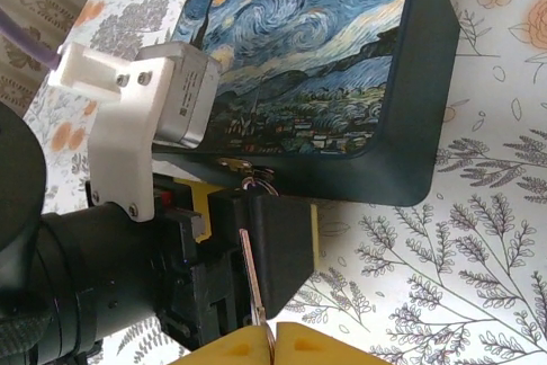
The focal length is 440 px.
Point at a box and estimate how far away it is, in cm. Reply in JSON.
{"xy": [332, 38], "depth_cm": 21.4}
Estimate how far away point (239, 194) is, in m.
0.19
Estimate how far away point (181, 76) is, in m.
0.19
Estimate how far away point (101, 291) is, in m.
0.17
